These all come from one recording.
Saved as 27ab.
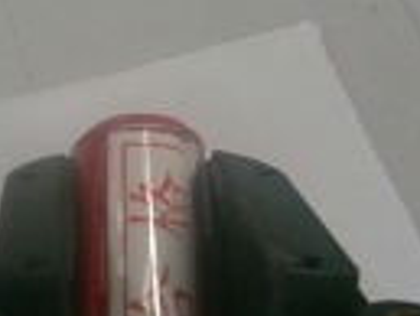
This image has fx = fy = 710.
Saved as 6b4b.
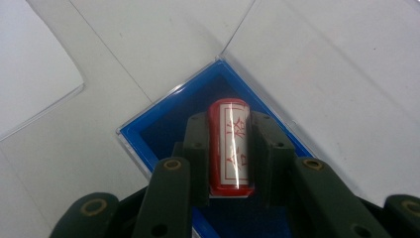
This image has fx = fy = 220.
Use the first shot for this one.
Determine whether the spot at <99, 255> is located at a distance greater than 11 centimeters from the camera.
no
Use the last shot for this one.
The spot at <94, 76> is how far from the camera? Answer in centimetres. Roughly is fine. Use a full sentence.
In camera coordinates, the spot at <94, 76> has a depth of 15 centimeters.
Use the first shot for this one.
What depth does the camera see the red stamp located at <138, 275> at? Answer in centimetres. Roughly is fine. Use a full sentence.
As far as I can tell, the red stamp located at <138, 275> is 9 centimeters from the camera.
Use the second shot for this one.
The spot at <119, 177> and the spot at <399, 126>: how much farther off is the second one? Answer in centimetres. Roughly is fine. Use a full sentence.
From the camera, the spot at <399, 126> is more distant than the spot at <119, 177> by 3 centimeters.
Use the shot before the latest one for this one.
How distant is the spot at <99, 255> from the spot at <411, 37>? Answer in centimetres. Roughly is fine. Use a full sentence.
Taking depth into account, the spot at <411, 37> and the spot at <99, 255> are 12 centimeters apart.
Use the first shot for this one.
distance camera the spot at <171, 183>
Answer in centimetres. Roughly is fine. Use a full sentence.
Along the camera's viewing axis, the spot at <171, 183> is 9 centimeters out.
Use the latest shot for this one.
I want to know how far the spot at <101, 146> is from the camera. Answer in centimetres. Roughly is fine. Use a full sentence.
The distance between the lens and the spot at <101, 146> is 14 centimeters.
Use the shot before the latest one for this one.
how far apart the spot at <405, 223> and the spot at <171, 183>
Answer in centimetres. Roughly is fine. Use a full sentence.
As the crow flies, the spot at <405, 223> to the spot at <171, 183> is 8 centimeters.
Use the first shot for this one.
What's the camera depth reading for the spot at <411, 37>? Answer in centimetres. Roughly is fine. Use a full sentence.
Along the camera's viewing axis, the spot at <411, 37> is 18 centimeters out.
